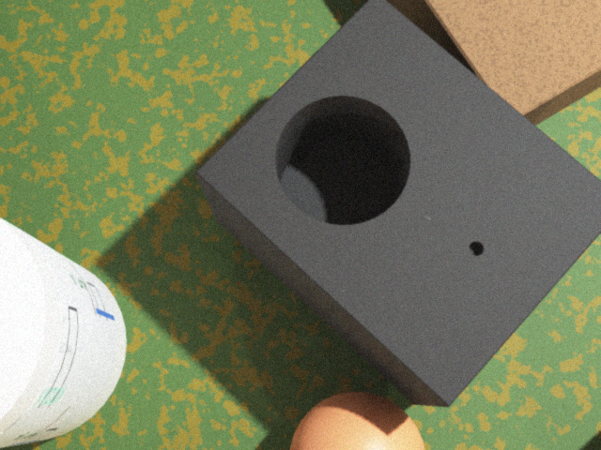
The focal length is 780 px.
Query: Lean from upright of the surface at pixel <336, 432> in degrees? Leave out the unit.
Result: 54
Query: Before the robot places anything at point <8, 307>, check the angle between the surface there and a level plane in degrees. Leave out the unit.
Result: 54
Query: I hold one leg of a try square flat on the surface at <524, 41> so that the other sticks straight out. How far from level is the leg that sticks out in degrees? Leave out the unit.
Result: 90
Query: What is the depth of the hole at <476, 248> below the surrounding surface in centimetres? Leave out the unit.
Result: 0.4
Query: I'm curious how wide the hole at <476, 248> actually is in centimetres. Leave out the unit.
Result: 0.4
